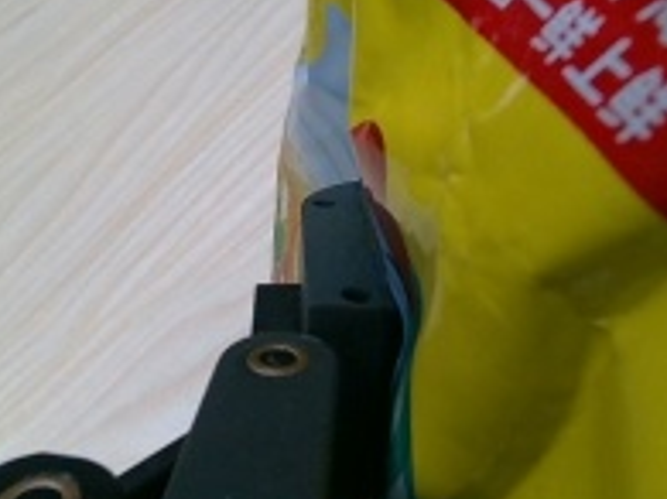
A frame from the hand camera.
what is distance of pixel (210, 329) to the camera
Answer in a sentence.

Pixel (210, 329) has a depth from the camera of 23.7 cm.

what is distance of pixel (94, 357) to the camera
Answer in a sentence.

Pixel (94, 357) has a depth from the camera of 24.2 cm.

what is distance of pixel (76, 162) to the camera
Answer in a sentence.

Pixel (76, 162) has a depth from the camera of 30.2 cm.

